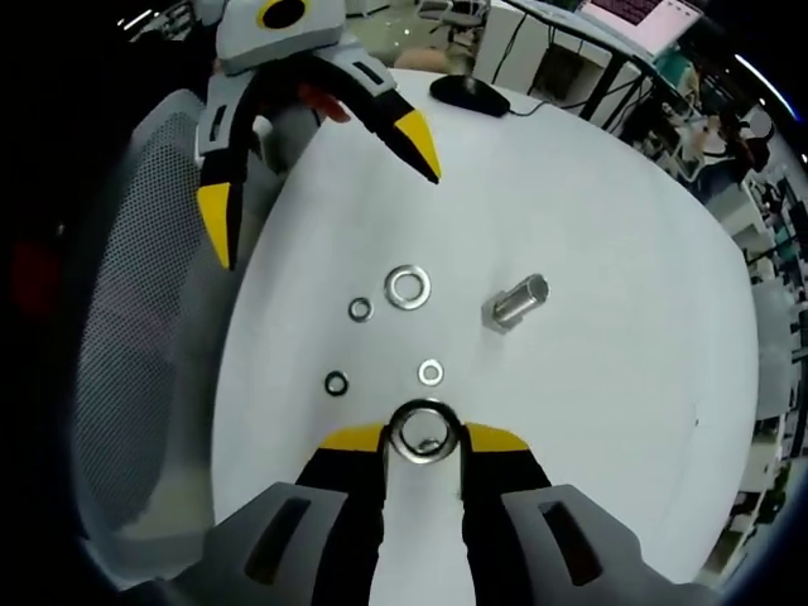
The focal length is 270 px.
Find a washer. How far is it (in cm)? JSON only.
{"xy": [408, 270], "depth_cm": 21.2}
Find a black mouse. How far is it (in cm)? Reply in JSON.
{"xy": [463, 91], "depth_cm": 25.8}
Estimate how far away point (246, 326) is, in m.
0.195
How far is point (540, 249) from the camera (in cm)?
22.6
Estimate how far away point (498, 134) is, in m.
0.264
